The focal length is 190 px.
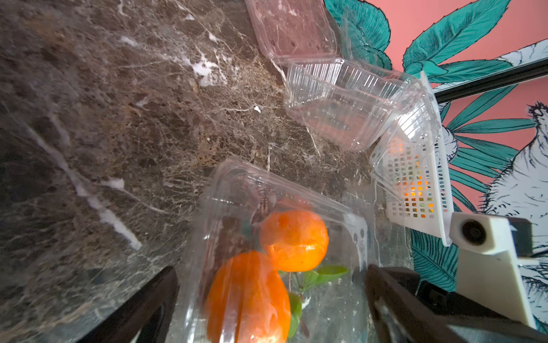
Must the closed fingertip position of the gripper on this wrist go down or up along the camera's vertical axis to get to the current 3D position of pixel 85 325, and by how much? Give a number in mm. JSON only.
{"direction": "down", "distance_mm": 31}

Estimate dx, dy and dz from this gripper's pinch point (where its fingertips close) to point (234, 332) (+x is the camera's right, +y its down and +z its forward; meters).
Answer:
(-0.018, 0.032, 0.007)

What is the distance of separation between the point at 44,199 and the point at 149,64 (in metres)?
0.10

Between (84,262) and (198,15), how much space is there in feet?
0.64

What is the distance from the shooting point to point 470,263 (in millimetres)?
174

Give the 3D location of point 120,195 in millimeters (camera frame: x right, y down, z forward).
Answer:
(-95, 17, 122)

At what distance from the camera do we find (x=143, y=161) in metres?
0.13

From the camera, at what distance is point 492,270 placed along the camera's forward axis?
0.523 ft

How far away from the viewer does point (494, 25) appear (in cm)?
43.3

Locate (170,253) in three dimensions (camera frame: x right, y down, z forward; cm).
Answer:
(-7.0, 5.8, 13.8)

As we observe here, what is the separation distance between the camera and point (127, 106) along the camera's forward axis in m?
0.13

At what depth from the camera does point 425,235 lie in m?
0.64

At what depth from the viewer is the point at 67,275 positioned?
0.10 meters

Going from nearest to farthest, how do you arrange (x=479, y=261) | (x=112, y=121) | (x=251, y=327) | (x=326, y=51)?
(x=251, y=327) < (x=112, y=121) < (x=479, y=261) < (x=326, y=51)

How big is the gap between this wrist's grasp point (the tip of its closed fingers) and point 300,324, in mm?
175

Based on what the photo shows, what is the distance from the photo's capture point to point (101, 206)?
0.12 meters

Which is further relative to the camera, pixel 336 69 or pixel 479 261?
pixel 336 69

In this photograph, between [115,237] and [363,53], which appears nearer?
[115,237]

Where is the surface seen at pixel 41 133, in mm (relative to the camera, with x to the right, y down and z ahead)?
(-122, -16, 102)

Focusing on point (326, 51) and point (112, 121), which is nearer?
point (112, 121)

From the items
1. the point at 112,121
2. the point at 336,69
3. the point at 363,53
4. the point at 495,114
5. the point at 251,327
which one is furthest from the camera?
the point at 495,114

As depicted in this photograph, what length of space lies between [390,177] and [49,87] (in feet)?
1.76

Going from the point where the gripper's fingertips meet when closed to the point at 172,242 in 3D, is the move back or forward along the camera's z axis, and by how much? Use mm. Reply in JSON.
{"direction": "forward", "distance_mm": 44}

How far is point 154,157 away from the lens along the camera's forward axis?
0.14 metres

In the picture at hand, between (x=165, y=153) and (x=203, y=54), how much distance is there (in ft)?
0.30

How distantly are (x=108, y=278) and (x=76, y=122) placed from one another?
88 millimetres

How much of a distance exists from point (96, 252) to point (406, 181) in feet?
1.66
